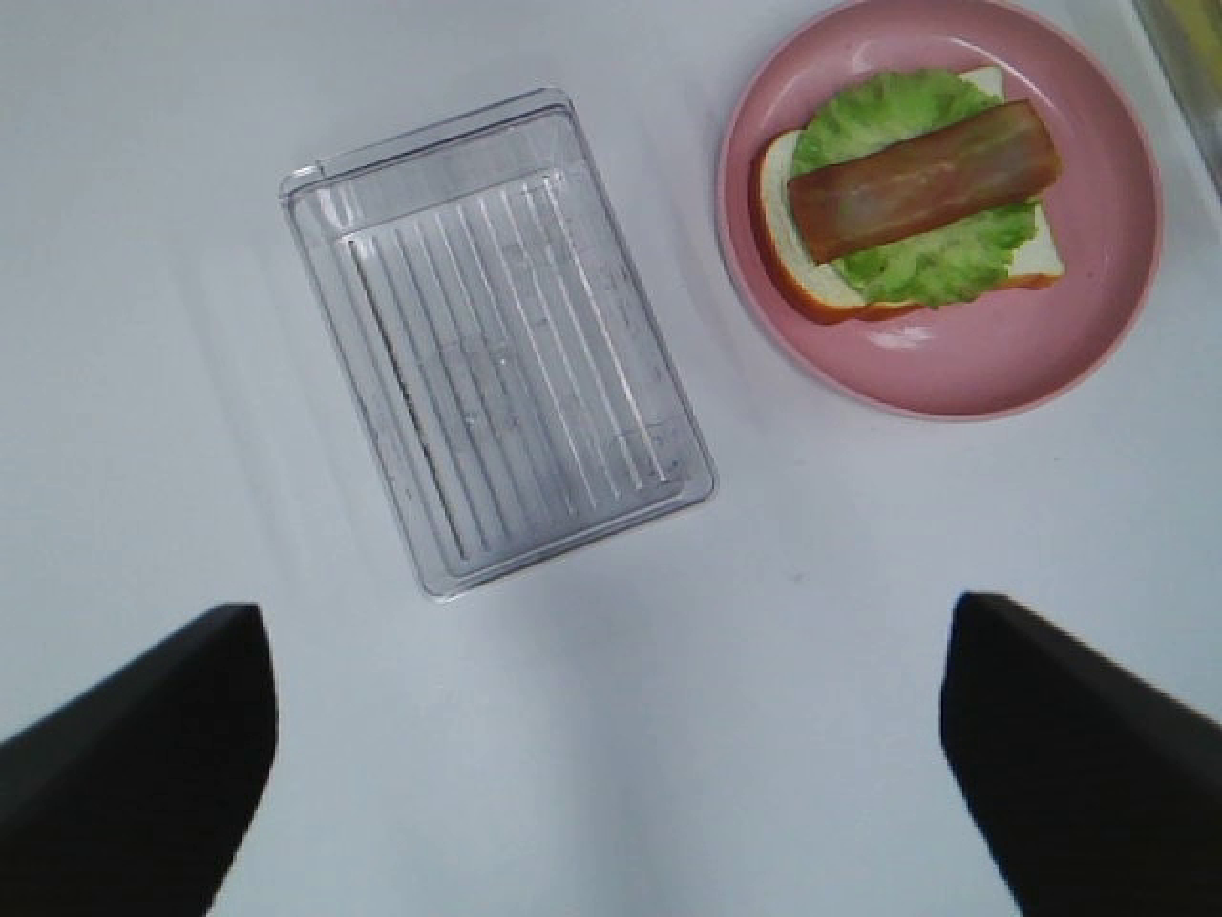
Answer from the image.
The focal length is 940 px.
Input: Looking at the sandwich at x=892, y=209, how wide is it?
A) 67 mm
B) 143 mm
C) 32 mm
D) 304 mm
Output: B
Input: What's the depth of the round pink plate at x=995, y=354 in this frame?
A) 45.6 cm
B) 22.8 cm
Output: A
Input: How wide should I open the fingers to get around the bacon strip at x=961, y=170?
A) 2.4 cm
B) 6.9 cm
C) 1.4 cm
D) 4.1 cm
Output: D
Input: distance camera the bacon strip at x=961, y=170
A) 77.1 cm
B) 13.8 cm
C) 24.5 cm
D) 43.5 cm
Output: D
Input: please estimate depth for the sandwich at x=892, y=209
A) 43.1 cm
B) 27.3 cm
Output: A
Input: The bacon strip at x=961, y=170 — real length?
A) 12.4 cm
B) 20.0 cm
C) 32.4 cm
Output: A
